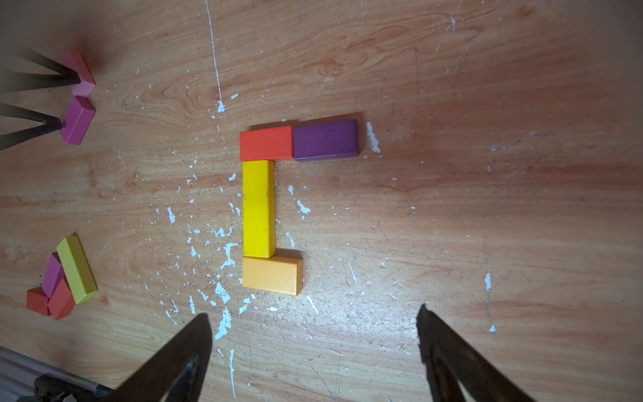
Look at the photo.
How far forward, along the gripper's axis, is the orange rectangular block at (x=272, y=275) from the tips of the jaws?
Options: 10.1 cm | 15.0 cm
10.1 cm
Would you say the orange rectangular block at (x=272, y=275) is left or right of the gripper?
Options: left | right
left
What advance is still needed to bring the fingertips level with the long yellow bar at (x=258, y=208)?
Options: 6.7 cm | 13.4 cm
13.4 cm
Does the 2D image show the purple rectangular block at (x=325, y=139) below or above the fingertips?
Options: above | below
above
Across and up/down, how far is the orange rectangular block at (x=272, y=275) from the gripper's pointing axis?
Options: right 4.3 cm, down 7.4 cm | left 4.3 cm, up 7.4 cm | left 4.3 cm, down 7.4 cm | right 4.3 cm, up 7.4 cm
left 4.3 cm, down 7.4 cm
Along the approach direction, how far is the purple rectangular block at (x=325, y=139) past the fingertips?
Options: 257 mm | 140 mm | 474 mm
140 mm
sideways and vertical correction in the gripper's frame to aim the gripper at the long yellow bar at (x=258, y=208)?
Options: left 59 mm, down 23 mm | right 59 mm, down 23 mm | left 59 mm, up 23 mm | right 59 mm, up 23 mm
left 59 mm, down 23 mm
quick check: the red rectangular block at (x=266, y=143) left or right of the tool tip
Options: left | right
left
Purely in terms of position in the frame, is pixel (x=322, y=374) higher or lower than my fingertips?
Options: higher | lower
lower
